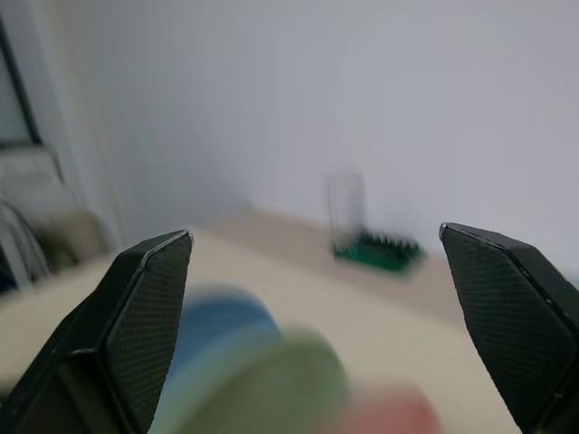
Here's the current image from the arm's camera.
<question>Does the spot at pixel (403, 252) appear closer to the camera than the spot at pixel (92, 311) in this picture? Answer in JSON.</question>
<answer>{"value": false}</answer>
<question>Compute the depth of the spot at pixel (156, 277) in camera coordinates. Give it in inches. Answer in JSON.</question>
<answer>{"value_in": 2.9}</answer>
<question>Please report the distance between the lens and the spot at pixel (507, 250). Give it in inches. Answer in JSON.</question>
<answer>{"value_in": 2.9}</answer>
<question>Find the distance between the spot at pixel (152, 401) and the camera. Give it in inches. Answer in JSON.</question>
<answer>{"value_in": 2.8}</answer>
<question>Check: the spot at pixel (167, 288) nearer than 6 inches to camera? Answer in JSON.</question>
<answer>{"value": true}</answer>
